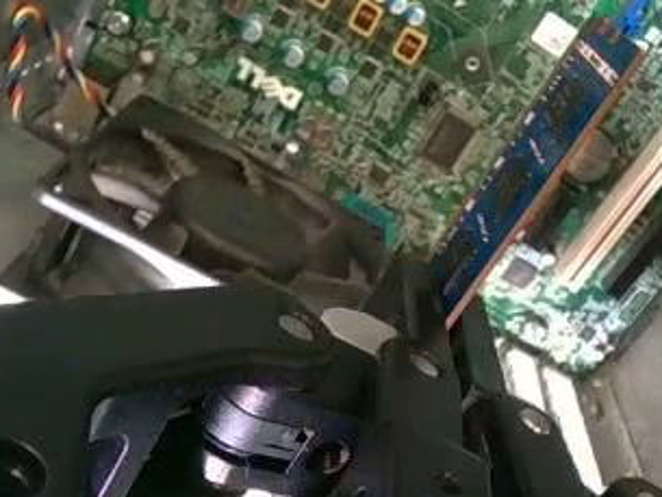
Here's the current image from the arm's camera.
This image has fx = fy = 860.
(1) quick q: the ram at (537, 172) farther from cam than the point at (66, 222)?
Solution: nope
